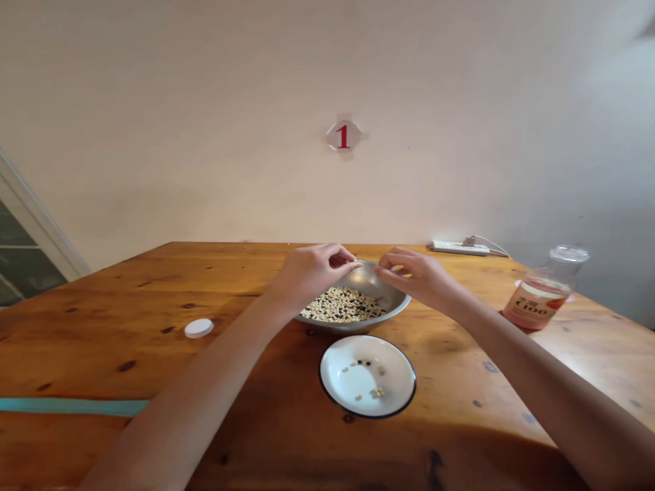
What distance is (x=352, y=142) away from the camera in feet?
2.022

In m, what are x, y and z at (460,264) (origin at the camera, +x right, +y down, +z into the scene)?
(0.397, 0.077, 0.616)

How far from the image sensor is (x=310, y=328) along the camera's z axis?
372 mm

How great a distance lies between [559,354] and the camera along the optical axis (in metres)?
0.305

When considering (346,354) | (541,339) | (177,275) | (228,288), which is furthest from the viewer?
(177,275)

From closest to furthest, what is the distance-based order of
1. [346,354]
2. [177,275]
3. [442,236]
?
[346,354], [177,275], [442,236]

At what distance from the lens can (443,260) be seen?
65.8 cm

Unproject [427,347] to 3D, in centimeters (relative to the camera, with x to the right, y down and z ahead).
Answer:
(15.9, 21.4, 32.9)

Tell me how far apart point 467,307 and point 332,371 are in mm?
199

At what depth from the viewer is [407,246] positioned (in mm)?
761

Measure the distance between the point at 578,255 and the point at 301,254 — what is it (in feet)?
1.359

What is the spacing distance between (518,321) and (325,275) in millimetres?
405

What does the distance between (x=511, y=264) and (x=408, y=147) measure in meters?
0.554

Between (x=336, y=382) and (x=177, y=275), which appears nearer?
(x=336, y=382)

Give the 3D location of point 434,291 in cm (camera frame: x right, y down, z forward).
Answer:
(10.9, 6.2, 21.0)

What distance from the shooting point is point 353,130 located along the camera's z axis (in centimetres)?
60.3

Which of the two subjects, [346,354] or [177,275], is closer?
[346,354]

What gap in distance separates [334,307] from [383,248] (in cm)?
38.4

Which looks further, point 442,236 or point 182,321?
point 442,236

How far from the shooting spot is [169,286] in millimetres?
510

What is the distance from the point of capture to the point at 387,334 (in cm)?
35.3

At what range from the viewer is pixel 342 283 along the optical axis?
47.9 cm

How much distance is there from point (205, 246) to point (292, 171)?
44.6 centimetres
